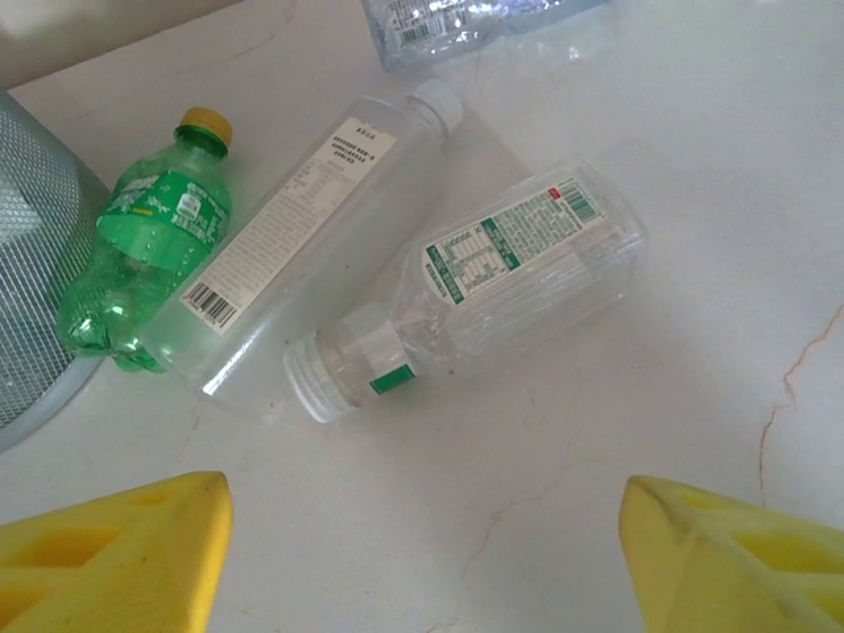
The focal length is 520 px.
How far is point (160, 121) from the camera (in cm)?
38.6
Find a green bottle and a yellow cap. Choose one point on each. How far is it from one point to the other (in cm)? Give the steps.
Green bottle: pixel (162, 220), depth ≈ 26.7 cm
Yellow cap: pixel (212, 121), depth ≈ 31.3 cm
Difference in the image plane ≈ 6.9 cm
Depth difference = 31.3 − 26.7 = 4.6 cm
Total distance = √(difference in the image plane² + depth difference²) = √(6.9² + 4.6²) = 8.3 cm
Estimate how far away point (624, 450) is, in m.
0.226
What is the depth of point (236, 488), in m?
0.256
